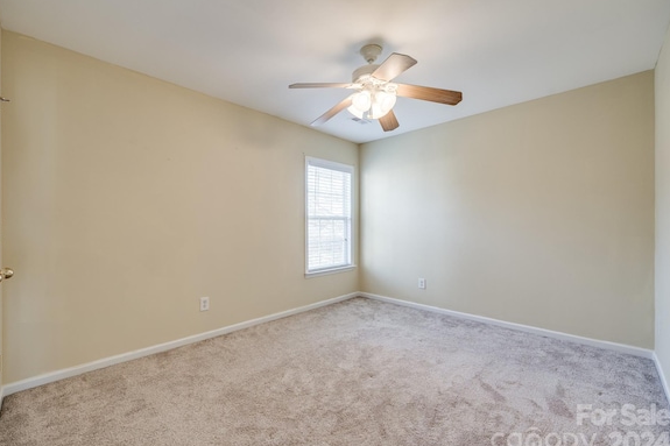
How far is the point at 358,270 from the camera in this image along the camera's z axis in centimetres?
488

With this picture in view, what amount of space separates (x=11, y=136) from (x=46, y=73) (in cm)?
51

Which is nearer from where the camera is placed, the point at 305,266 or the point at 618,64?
the point at 618,64

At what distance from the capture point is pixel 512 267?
347 centimetres

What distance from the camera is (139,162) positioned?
104 inches

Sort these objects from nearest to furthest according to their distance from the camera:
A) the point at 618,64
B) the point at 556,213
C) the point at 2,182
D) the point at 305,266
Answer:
the point at 2,182
the point at 618,64
the point at 556,213
the point at 305,266

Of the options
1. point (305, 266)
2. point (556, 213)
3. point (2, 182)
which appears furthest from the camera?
point (305, 266)

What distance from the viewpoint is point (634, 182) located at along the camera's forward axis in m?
2.81

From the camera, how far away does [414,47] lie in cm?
230

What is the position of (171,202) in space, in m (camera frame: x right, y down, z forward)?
(-1.48, -0.19, 2.83)

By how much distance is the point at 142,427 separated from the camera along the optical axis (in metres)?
1.75

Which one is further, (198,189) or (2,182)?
(198,189)

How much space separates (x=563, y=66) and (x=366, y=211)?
2.79 meters

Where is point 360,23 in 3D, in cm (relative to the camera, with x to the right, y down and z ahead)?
(16, -127, 203)

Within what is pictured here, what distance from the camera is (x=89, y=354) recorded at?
2.36 m

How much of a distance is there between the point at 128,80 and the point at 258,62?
1.11 m

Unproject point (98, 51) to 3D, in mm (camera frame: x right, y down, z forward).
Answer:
(-1766, -1276, 2309)

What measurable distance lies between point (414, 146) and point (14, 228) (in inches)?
159

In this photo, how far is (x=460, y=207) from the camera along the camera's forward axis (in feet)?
12.6

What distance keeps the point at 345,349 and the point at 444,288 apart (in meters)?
1.70

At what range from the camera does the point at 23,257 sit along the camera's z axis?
2.10 metres

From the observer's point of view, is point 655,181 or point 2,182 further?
point 655,181

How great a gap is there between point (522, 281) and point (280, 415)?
280 centimetres
